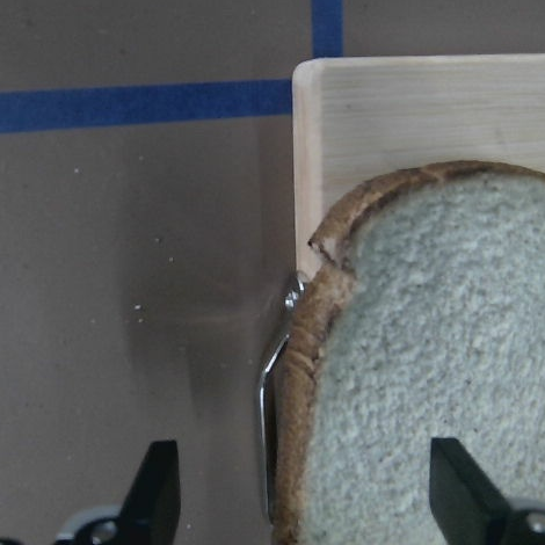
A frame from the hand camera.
Is the separation between the bread at <443, 315> and the tool tip below 8 cm?
A) Yes
B) No

A)

